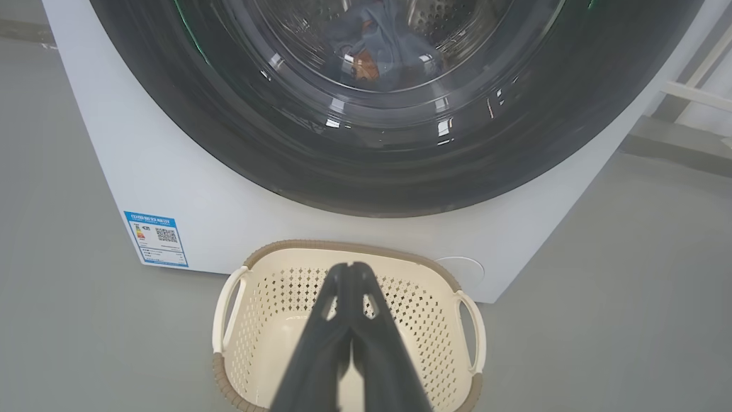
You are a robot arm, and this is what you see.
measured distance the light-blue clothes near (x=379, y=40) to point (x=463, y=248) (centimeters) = 28.0
